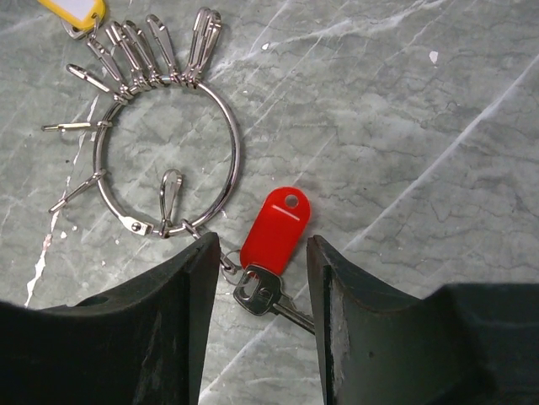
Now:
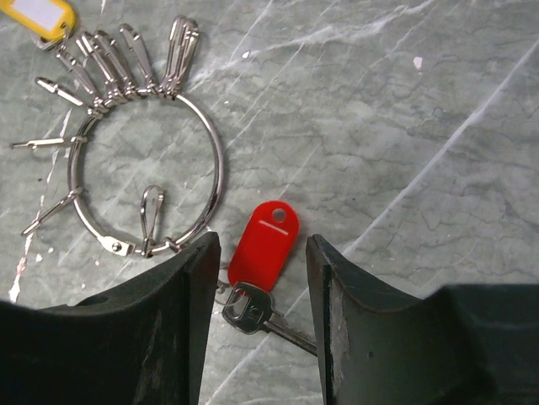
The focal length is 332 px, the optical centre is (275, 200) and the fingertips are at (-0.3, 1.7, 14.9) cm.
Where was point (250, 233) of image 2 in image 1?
[263, 218]
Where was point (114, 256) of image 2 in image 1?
[134, 236]
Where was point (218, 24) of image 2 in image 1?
[240, 16]
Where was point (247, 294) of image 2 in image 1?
[258, 276]
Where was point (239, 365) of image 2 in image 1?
[248, 345]
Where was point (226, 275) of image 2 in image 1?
[238, 257]
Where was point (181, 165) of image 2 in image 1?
[199, 151]
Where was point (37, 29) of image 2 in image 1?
[70, 19]
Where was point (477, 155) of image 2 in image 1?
[490, 149]
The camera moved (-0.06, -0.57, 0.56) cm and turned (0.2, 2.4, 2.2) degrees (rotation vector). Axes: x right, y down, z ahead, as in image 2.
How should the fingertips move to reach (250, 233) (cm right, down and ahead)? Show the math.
Match in image 1: (263, 218)
Lens distortion: small
Without the rotation = (263, 218) rotated by (-0.2, -2.4, -2.2) degrees = (250, 220)
Disparity in y = 220 - 233 = -13 px
Pixels from centre = 220 - 200 = 20 px
Depth = (focal length * move down - pixels from centre * move ahead) / disparity = (332 * (-0.57) - 20 * 0.56) / (-13) = (-189.24 - 11.2) / (-13) = -200.44 / (-13) = 15.4 cm
Right of the camera = (x - centre x) * depth / focal length = (250 - 275) * 15.4 / 332 = -1.2 cm
Down from the camera = (y - centre y) * depth / focal length = (233 - 200) * 15.4 / 332 = 1.5 cm
From the fingertips = (right, down, depth) - fingertips = (-1.2, 1.5, 15.4) - (-0.3, 1.7, 14.9) = (-0.9, -0.2, 0.5) cm
If I closed now, would that point be between the fingertips? yes
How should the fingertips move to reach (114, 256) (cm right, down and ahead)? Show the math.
Match in image 1: (134, 236)
Lens distortion: small
Without the rotation = (134, 236) rotated by (-0.2, -2.4, -2.2) degrees = (119, 244)
Disparity in y = 244 - 256 = -12 px
Pixels from centre = 244 - 200 = 44 px
Depth = (focal length * move down - pixels from centre * move ahead) / disparity = (332 * (-0.57) - 44 * 0.56) / (-12) = (-189.24 - 24.64) / (-12) = -213.88 / (-12) = 17.8 cm
Right of the camera = (x - centre x) * depth / focal length = (114 - 275) * 17.8 / 332 = -8.6 cm
Down from the camera = (y - centre y) * depth / focal length = (256 - 200) * 17.8 / 332 = 3.0 cm
From the fingertips = (right, down, depth) - fingertips = (-8.6, 3.0, 17.8) - (-0.3, 1.7, 14.9) = (-8.3, 1.3, 2.9) cm
If I closed now, would that point be between the fingertips? no
